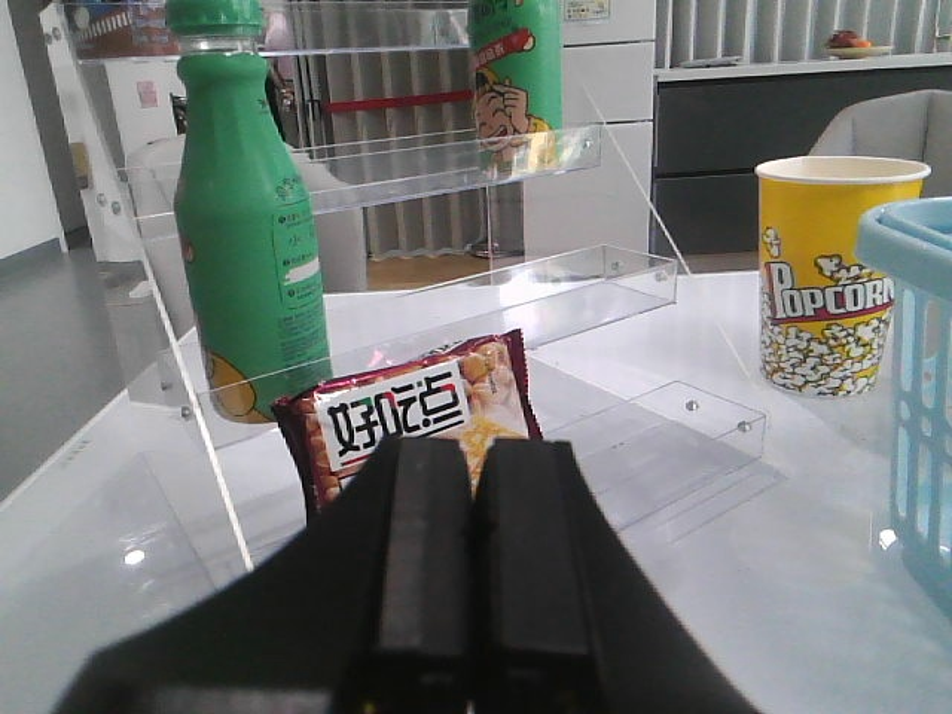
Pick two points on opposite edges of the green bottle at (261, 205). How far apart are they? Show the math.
True span ≈ 6.5 cm
Edge pixels: (174, 216), (312, 199)
Apparent span = √((312 - 174)² + (216 - 199)²) = 139 px
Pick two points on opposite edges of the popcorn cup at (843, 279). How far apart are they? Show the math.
True span ≈ 19.7 cm
Edge pixels: (843, 156), (843, 396)
Apparent span = 396 - 156 = 240 px
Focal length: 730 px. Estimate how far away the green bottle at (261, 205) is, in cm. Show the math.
Depth = focal length × true span / apparent span = 730 × 6.5 / 139 = 34.1 cm
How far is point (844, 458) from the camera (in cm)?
50.2
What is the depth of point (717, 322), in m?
0.769
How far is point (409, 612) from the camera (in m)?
0.076
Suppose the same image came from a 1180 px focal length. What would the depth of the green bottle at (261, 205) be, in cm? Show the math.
Depth = focal length × true span / apparent span = 1180 × 6.5 / 139 = 55.2 cm
